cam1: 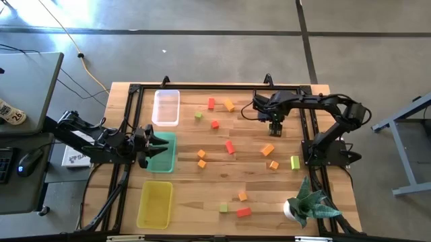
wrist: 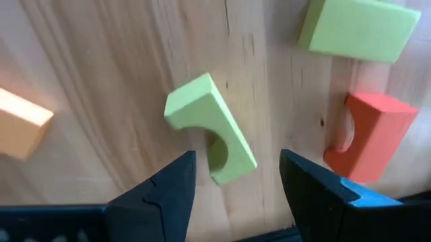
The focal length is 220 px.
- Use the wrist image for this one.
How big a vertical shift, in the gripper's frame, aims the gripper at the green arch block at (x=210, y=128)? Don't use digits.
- one centimetre up
